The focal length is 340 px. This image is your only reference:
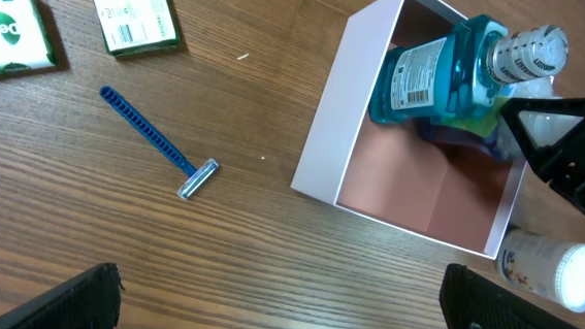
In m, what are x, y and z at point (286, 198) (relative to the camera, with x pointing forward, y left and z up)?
(0.341, 0.007, -0.034)

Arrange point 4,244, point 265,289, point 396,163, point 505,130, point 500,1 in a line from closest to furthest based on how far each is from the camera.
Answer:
point 4,244 < point 505,130 < point 265,289 < point 396,163 < point 500,1

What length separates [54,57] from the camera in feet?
0.824

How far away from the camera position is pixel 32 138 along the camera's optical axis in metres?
0.259

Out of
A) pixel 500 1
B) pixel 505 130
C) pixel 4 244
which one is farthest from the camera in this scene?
pixel 500 1

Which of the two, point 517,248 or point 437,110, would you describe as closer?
point 437,110

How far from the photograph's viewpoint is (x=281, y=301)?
347 mm

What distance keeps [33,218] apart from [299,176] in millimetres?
229

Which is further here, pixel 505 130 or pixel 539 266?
pixel 539 266

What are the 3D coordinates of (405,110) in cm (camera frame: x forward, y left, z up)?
(31.7, -10.6, 5.0)

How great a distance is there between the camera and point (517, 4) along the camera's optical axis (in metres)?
0.436

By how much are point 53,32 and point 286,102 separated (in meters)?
0.205

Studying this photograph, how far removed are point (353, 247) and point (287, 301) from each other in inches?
3.63

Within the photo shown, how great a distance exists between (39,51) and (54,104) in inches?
1.74

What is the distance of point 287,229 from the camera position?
1.127ft

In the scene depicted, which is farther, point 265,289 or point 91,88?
point 265,289

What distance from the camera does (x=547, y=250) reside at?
0.407m

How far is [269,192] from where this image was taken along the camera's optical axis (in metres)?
0.334

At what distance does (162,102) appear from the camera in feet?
0.958

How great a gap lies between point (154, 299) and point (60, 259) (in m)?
0.086

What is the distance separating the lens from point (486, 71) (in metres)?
0.241

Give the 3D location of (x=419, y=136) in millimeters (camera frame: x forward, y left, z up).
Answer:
(393, -147, 32)

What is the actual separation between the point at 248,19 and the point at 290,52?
0.166 feet
